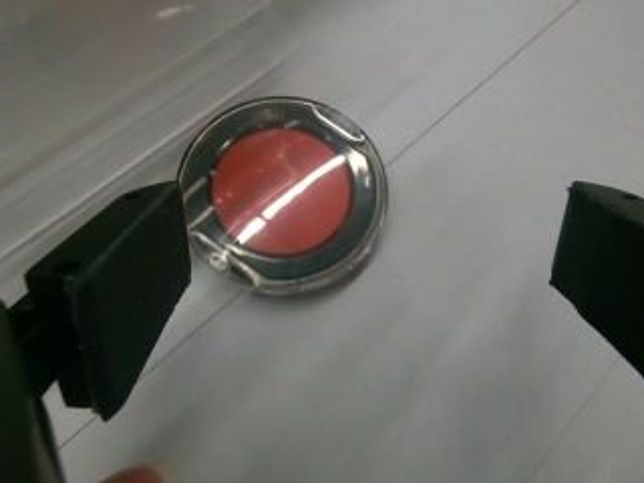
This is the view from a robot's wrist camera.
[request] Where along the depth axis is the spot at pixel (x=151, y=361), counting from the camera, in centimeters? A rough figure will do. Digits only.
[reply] 12
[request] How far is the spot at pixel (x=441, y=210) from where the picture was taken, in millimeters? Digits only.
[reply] 139
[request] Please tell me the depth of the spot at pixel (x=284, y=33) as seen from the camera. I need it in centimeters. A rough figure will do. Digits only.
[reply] 16
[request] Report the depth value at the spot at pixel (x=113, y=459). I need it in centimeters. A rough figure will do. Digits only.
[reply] 11
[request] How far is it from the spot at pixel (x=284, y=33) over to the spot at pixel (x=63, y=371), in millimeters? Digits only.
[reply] 130
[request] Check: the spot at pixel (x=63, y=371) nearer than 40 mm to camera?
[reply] nope
